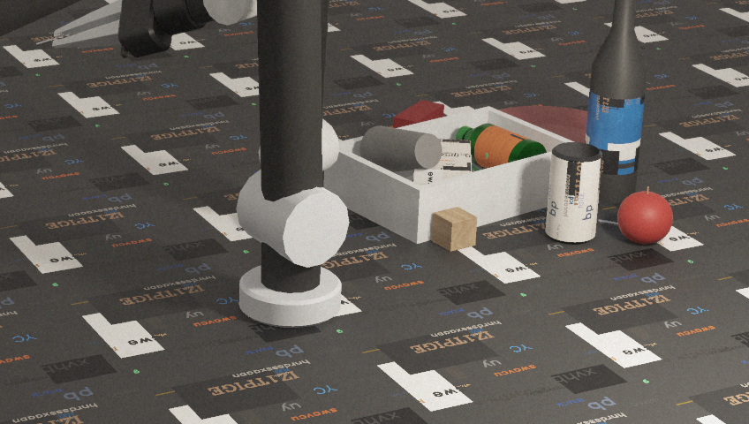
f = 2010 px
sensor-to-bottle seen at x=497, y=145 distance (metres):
2.8
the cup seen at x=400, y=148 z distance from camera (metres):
2.7
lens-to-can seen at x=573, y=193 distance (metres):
2.6
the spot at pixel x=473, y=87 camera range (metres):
3.2
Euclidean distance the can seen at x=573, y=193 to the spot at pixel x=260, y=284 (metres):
0.5
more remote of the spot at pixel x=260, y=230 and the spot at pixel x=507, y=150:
spot at pixel x=507, y=150
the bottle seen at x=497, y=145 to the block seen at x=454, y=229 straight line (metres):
0.2
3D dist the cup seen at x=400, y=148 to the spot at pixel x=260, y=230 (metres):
0.4
